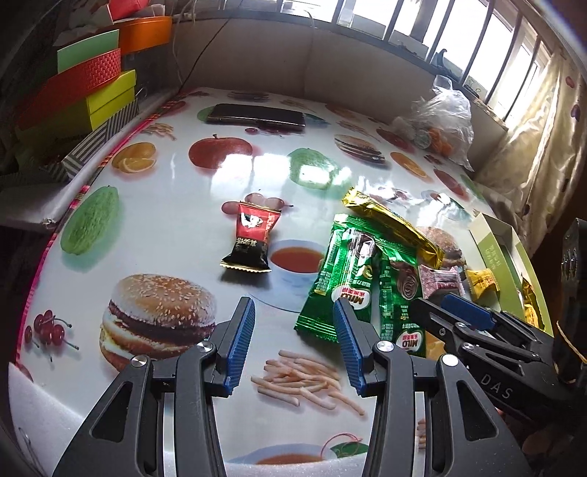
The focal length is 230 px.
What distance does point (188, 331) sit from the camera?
135 mm

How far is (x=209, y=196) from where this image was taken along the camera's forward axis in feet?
0.684

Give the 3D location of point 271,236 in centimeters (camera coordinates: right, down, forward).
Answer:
(-1.8, -0.9, 19.6)

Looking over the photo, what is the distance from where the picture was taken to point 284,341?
5.76 inches

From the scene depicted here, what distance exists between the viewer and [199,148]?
0.835ft

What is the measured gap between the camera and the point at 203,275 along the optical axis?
161 millimetres

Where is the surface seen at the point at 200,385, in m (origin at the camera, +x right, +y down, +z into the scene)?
(-0.029, 0.044, 0.057)

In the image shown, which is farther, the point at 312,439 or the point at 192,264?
the point at 192,264

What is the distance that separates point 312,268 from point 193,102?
16.03 inches

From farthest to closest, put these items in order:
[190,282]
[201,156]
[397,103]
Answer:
[397,103]
[201,156]
[190,282]

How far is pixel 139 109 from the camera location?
1.047 feet

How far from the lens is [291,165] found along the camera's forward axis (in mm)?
266

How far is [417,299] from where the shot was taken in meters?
0.141

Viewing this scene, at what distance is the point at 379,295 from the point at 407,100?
589 millimetres

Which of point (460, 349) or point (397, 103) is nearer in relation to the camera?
point (460, 349)

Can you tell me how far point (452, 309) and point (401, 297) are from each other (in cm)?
5.7

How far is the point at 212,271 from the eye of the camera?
165 millimetres

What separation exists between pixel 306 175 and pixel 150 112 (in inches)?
13.55

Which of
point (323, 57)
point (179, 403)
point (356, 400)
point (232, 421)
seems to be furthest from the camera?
point (323, 57)

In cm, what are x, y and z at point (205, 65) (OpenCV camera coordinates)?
(-20.5, -43.1, 37.7)

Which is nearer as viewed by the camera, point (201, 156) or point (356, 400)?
point (356, 400)

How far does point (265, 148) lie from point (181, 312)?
0.230 metres

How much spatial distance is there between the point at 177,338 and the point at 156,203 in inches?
5.19
